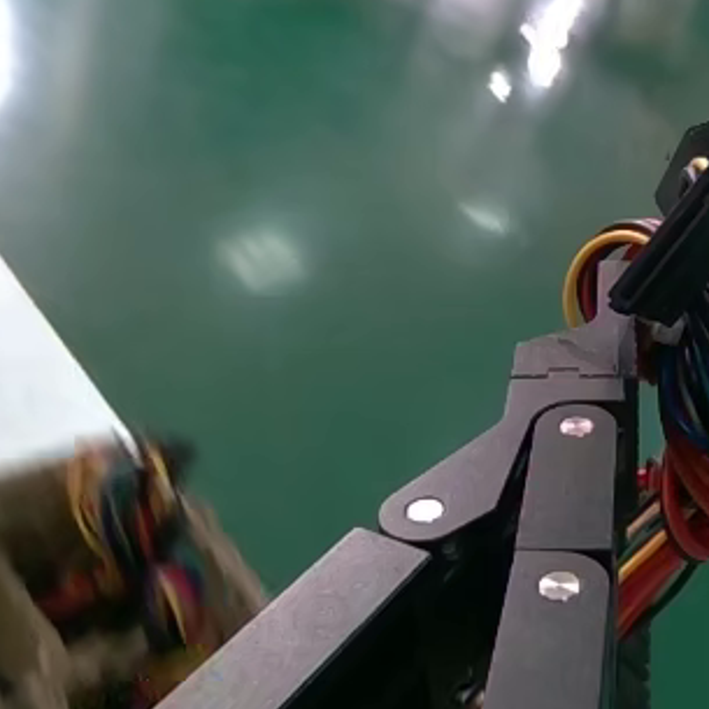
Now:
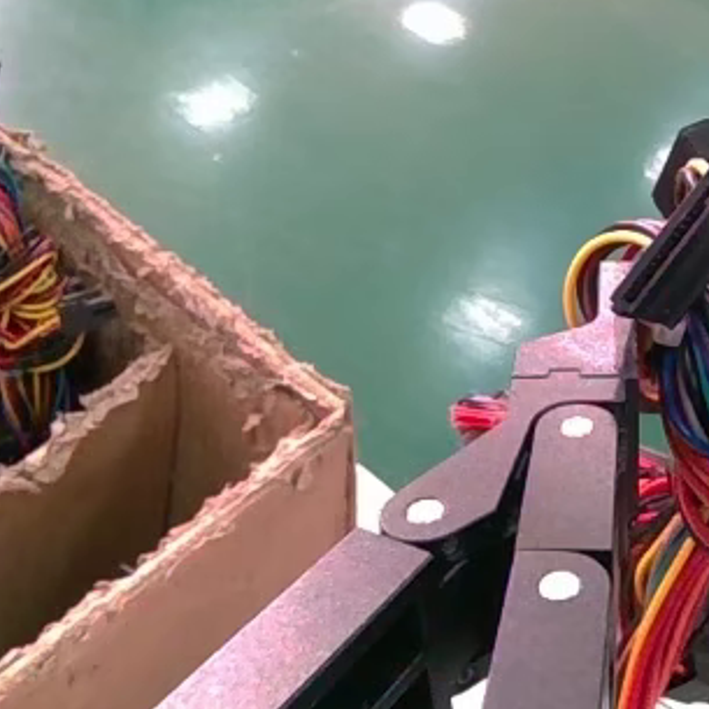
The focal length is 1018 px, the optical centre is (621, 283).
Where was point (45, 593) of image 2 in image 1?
out of view
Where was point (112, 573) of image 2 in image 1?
out of view
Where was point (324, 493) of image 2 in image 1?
out of view
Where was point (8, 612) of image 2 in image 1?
out of view
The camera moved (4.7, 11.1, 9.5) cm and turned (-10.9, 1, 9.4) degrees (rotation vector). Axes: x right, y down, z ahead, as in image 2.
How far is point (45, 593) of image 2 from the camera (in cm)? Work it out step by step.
Match in image 1: out of view, so can't triangulate
Depth ≈ 38.3 cm
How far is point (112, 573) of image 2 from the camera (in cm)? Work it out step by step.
Match in image 1: out of view, so can't triangulate
Depth ≈ 41.4 cm
